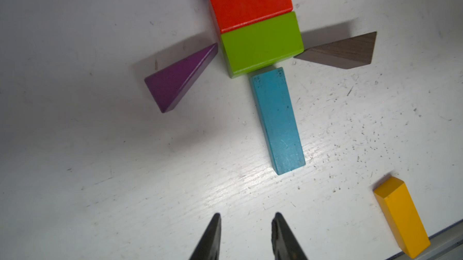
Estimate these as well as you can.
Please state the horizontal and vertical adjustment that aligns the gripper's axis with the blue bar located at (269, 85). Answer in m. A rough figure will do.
Right by 0.02 m; up by 0.05 m.

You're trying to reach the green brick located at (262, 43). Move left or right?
Right.

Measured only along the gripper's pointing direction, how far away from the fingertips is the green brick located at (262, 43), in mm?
About 82 mm.

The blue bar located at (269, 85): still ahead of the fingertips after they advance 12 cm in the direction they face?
Nope.

